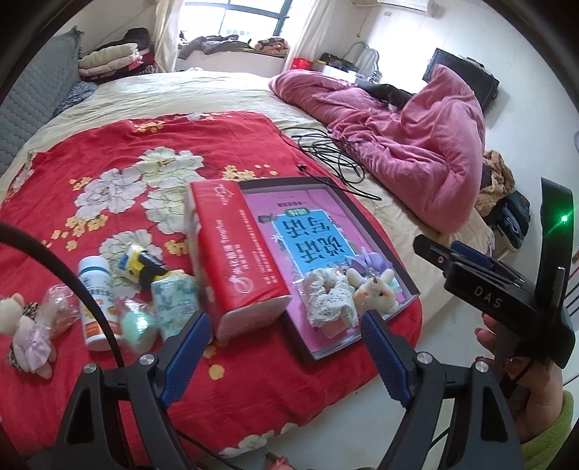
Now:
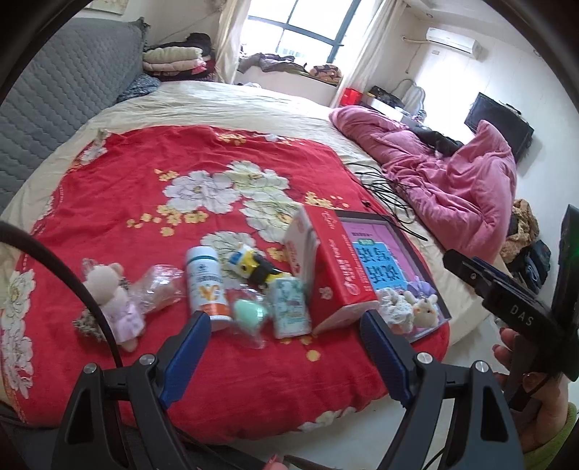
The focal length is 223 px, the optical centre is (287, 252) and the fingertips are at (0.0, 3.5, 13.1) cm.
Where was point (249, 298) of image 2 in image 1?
[130, 310]
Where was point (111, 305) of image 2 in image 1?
[17, 336]
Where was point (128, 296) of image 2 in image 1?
[33, 323]
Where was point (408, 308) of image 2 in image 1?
[343, 297]
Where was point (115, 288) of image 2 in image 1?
[19, 319]
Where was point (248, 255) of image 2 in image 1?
[133, 257]
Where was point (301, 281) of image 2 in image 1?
[192, 279]
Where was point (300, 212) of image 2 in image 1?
[188, 192]
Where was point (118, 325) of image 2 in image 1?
[28, 354]
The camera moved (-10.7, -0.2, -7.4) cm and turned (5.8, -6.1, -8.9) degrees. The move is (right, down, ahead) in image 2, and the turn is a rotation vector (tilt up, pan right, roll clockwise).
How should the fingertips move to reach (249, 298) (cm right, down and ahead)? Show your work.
Same point in image 1: (130, 310)
Lens distortion: too large to triangulate
Depth by eye ≈ 27.3 cm
Right of the camera ≈ -4.8 cm
Down from the camera ≈ 5.8 cm
Offset = (right, down, depth) - fingertips = (-4.8, 5.8, 27.3) - (0.0, 3.5, 13.1) = (-4.8, 2.3, 14.2) cm
Between the fingers? no
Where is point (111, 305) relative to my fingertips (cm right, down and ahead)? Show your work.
Same point in image 1: (17, 336)
Lens distortion: too large to triangulate
Depth by eye ≈ 18.3 cm
Right of the camera ≈ -19.4 cm
Down from the camera ≈ 5.8 cm
Offset = (right, down, depth) - fingertips = (-19.4, 5.8, 18.3) - (0.0, 3.5, 13.1) = (-19.4, 2.3, 5.2) cm
Between the fingers? no
